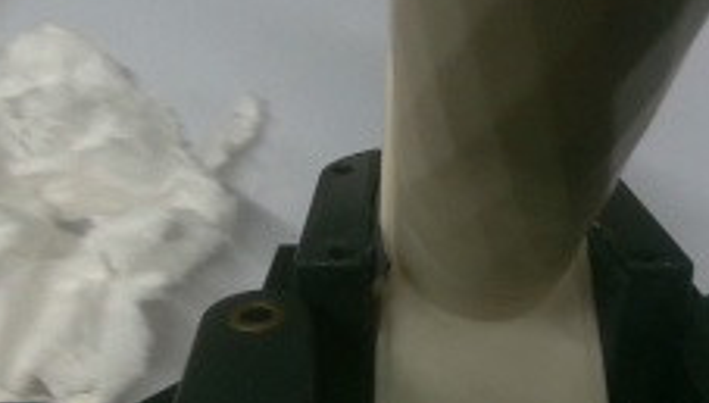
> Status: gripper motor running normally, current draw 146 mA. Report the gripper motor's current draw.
146 mA
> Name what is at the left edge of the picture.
Crumpled white tissue or thin cloth
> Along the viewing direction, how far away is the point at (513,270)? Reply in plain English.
Approximately 0.072 metres.
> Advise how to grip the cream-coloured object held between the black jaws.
Firmly but gently, keeping it steady.
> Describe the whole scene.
A black gripper holds a smooth, cream-coloured object with a rounded, shaded surface that fills much of the right side. A crumpled white material, like tissue or thin cloth, lies on the left. Both are seen against a plain, pale grey surface.
